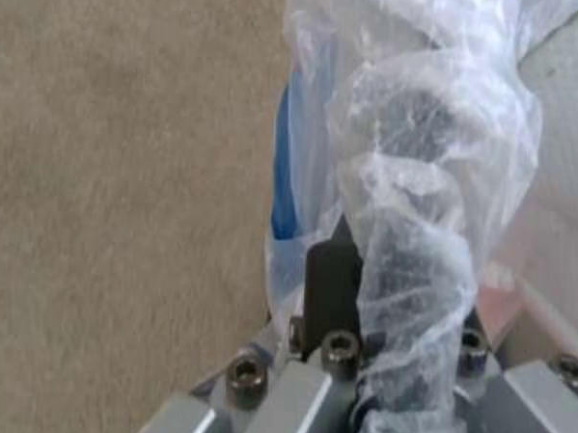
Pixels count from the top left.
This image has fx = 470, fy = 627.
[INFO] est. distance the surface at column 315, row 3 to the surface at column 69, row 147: 15.2 inches.
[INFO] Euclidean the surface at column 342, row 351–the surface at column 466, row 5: 2.5 inches.
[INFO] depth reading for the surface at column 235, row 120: 19.7 inches.
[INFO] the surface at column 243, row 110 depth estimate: 19.9 inches.
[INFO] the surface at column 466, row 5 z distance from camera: 4.0 inches.
